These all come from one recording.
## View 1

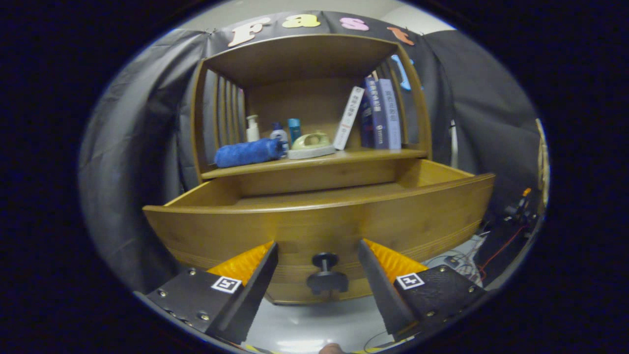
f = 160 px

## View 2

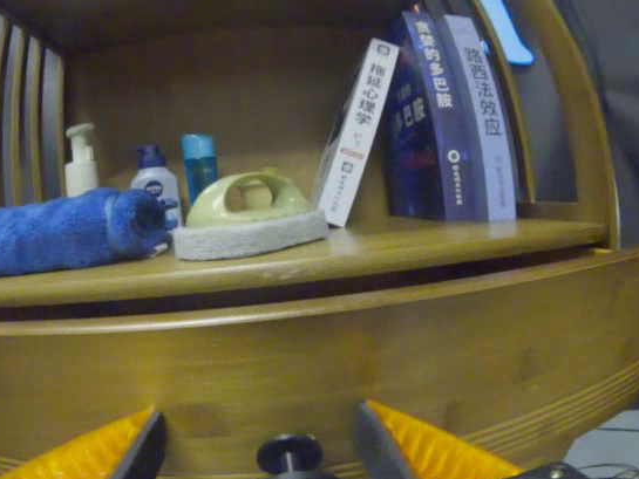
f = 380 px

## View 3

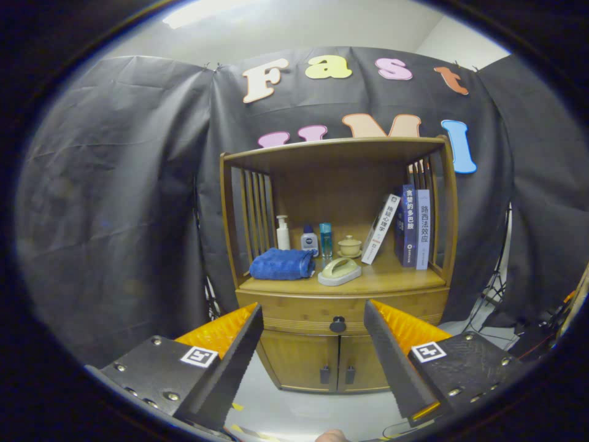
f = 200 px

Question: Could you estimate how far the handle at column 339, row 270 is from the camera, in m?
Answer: 0.486 m

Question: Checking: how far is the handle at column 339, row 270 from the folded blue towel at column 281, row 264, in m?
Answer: 0.153 m

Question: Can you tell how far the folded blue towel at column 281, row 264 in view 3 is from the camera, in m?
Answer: 0.523 m

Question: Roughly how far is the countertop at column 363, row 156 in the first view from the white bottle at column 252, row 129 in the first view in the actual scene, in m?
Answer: 0.424 m

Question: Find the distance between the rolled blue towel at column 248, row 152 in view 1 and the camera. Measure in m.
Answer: 0.342 m

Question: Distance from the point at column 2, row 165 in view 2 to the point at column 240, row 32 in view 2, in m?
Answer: 0.418 m

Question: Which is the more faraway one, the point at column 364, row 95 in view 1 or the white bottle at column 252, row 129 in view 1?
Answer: the white bottle at column 252, row 129 in view 1

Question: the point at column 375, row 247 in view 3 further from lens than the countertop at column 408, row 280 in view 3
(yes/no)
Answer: yes

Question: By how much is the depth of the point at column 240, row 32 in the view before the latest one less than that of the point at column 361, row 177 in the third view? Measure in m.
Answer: 0.200 m

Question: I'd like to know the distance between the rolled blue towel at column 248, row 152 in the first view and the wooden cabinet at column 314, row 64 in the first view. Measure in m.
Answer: 0.429 m

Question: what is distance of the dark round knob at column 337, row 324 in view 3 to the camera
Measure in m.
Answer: 0.405 m

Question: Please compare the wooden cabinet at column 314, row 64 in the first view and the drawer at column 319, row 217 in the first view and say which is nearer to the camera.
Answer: the drawer

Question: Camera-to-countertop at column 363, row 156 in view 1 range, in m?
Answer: 0.310 m

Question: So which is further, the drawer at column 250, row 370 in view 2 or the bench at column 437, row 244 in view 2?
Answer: the bench

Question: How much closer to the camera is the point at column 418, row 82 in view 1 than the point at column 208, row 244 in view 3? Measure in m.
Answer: 0.598 m

